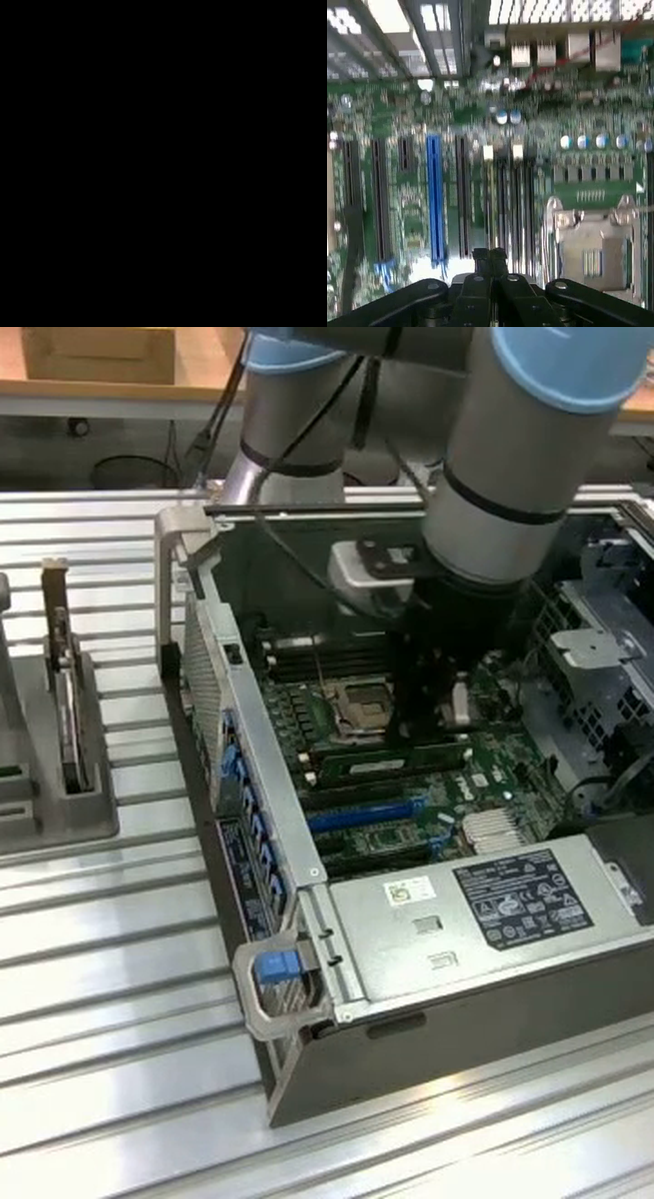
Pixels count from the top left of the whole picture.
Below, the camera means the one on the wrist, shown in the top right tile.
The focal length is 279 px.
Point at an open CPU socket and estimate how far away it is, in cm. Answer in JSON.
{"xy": [595, 256], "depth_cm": 20.9}
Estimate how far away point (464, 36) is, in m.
0.14
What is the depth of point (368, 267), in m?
0.21
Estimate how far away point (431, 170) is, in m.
0.20
